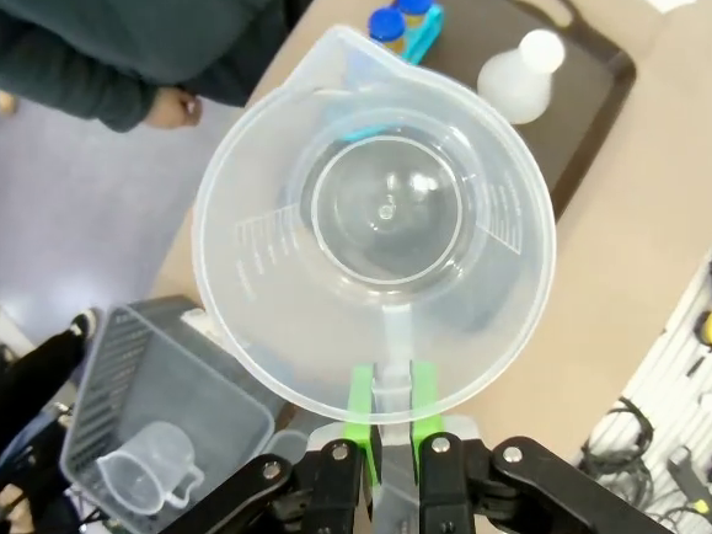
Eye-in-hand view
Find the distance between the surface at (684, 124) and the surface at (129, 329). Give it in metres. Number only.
0.740
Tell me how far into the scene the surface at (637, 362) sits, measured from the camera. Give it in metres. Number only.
0.487
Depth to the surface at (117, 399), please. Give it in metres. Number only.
0.559
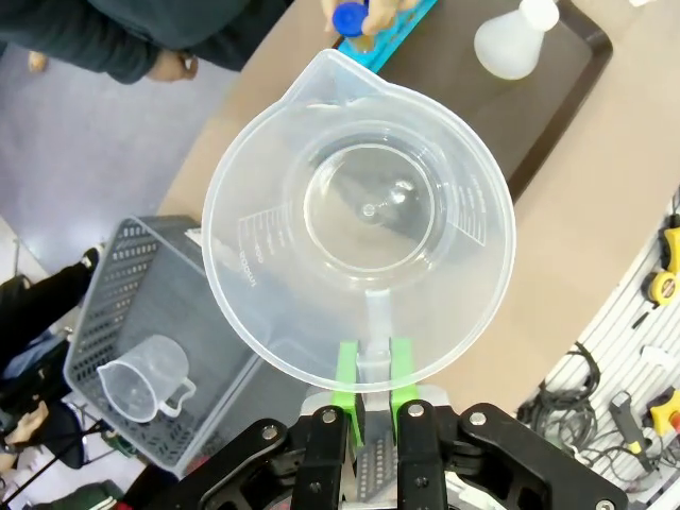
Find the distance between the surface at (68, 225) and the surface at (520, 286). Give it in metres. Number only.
1.963
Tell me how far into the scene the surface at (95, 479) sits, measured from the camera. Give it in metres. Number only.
1.722
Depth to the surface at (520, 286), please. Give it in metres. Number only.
0.477
